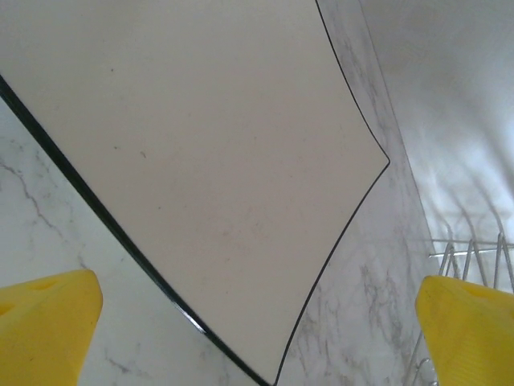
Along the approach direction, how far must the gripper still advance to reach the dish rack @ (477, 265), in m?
0.234m
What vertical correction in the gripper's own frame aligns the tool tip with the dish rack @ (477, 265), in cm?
20.4cm down
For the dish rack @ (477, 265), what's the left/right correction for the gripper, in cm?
27.6cm to the right
